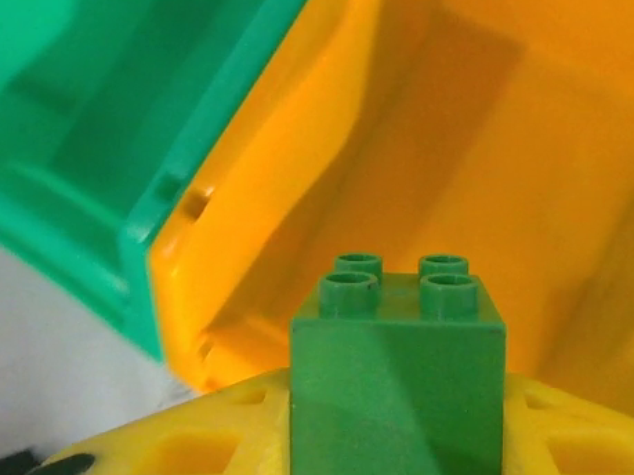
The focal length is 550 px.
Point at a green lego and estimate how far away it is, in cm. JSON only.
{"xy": [397, 376], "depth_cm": 7.6}
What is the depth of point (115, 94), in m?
0.235
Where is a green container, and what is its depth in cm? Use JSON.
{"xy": [75, 37], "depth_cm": 21.5}
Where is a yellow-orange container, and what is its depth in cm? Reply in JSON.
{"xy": [572, 107], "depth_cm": 20.7}
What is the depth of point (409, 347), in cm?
7.6
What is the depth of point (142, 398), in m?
0.212
